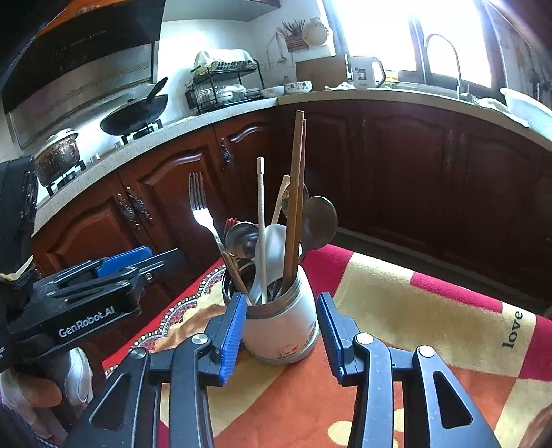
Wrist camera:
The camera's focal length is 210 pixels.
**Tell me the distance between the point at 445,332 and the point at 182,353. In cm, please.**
29.7 centimetres.

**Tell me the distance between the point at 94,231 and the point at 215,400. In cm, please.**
61.2 centimetres.

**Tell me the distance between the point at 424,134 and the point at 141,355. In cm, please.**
91.0 centimetres.

